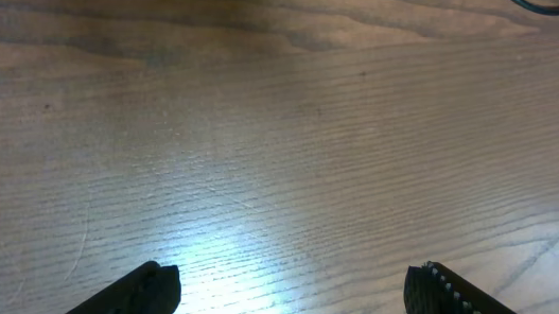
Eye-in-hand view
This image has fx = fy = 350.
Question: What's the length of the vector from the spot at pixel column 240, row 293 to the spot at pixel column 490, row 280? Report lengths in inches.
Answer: Best guess: 8.4 inches.

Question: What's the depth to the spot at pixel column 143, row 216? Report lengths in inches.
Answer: The camera is 7.5 inches from the spot at pixel column 143, row 216.

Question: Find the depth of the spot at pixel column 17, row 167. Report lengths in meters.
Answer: Around 0.170 meters.

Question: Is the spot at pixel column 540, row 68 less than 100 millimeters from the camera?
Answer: no

